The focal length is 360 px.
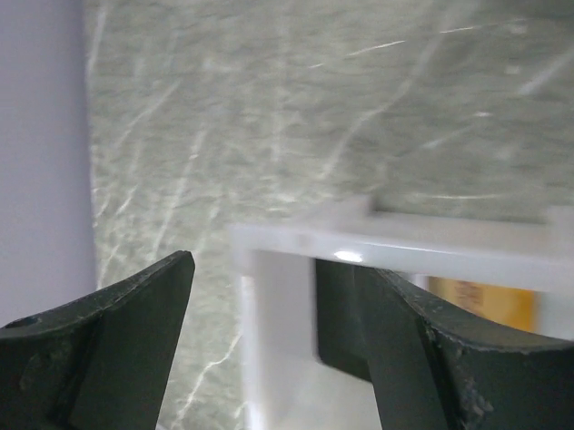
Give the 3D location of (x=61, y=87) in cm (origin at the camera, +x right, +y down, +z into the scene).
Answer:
(-19.3, -10.9, 30.1)

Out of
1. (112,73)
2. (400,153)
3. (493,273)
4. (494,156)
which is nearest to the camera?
(493,273)

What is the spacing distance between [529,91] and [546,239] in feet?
0.212

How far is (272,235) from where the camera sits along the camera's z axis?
0.469ft

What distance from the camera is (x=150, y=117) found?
27.2 cm

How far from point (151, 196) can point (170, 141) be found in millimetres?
53

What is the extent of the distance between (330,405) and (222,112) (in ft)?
0.620

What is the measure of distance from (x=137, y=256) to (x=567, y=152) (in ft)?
1.031

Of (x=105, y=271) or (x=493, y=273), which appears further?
(x=105, y=271)

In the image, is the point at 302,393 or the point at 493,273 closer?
the point at 493,273

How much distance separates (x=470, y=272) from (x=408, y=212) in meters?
0.087

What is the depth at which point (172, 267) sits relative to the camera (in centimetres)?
12.7

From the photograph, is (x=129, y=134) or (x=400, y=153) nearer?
(x=400, y=153)

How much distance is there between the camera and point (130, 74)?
0.271 meters

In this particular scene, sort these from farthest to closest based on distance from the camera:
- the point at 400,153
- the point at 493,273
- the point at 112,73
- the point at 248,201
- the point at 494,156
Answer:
the point at 112,73, the point at 248,201, the point at 400,153, the point at 494,156, the point at 493,273

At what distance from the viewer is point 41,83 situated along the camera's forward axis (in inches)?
11.36

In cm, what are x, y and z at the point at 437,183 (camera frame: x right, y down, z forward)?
(7.7, -1.6, 18.1)

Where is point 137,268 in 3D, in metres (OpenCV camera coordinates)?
(-0.138, 0.050, 0.326)

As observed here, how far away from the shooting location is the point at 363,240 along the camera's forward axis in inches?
4.85

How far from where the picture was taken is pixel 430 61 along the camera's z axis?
170 mm

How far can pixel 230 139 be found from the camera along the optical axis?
239 millimetres

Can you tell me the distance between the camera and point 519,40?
0.497ft

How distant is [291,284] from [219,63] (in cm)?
14.9
